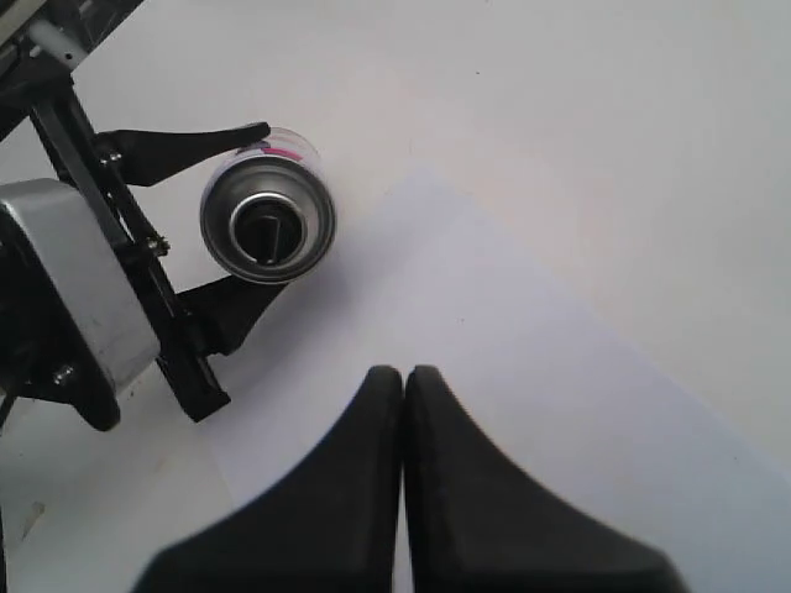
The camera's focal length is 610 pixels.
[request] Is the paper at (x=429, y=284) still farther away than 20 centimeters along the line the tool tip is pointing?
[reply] Yes
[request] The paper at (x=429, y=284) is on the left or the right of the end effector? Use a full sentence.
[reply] For alignment with the paper at (x=429, y=284), the direction of travel is right.
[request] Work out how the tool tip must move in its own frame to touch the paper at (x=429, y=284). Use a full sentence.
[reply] Measured from the fingertips in gripper coordinates, the paper at (x=429, y=284) lies 2.3 centimeters right, 6.5 centimeters down and 25.0 centimeters forward.
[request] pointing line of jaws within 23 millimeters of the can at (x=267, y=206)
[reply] No
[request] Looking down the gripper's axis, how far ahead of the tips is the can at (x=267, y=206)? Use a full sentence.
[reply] For the fingertips to be even with the can at (x=267, y=206), the arm must advance 14.6 centimeters.
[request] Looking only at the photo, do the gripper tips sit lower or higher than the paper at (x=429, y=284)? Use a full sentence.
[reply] The gripper tips are lower in the photo.
